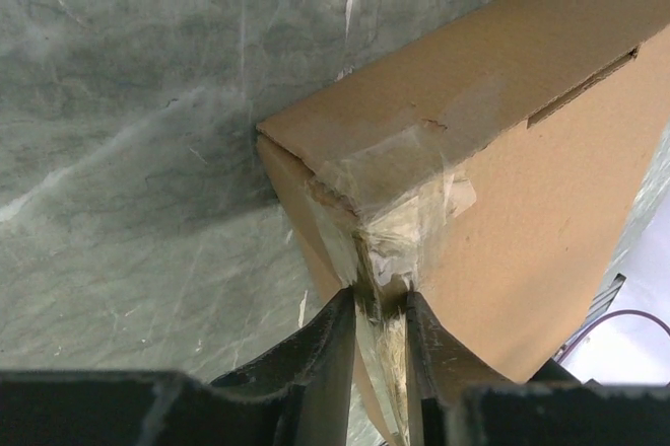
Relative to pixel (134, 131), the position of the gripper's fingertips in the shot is lower.
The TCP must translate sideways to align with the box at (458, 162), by 22mm right.
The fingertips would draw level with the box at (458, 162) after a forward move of 11mm.
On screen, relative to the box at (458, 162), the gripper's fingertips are lower.
